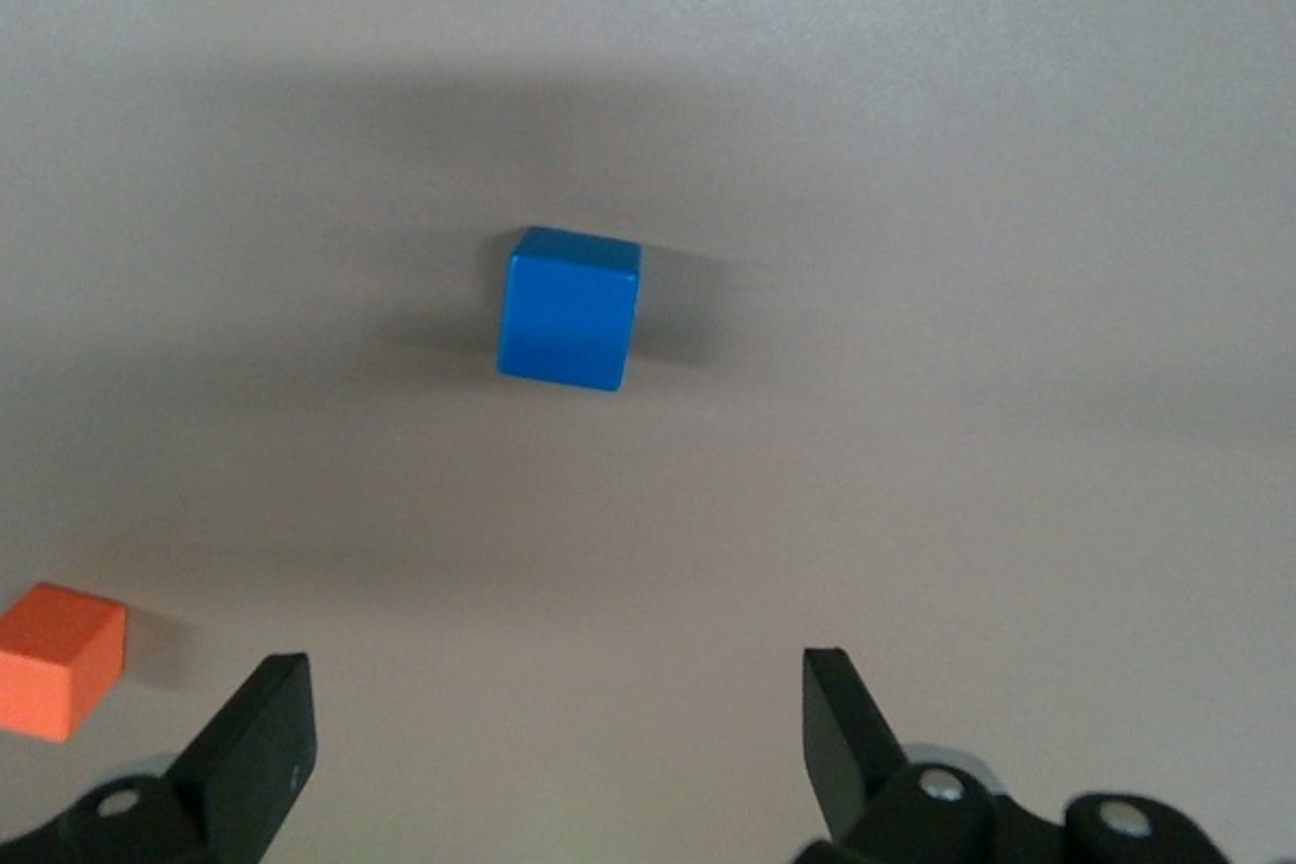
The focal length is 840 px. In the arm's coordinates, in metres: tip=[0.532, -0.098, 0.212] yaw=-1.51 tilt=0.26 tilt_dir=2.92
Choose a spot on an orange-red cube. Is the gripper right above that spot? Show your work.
Orange-red cube: at (48, 658)
Spot straight below the gripper: (614, 352)
Offset right in the image ≈ -0.281 m
Offset up in the image ≈ -0.165 m
Image right, in the arm's axes = (cos(yaw), sin(yaw)) = (cos(-1.51), sin(-1.51)) = (0.061, -0.998)
Image up, in the arm's axes = (-sin(yaw), cos(yaw)) = (0.998, 0.061)
Move = offset right * image right + offset up * image up = -0.281 * (0.061, -0.998) + (-0.165) * (0.998, 0.061) = (-0.182, 0.270) m
New position = tip + move = (0.532, -0.098) + (-0.182, 0.270) = (0.350, 0.172) m
Length of the move = sqrt((-0.182)^2 + 0.270^2) = 0.326 m
Lined up (within 0.02 m)? 0.326 >= 0.02, so no
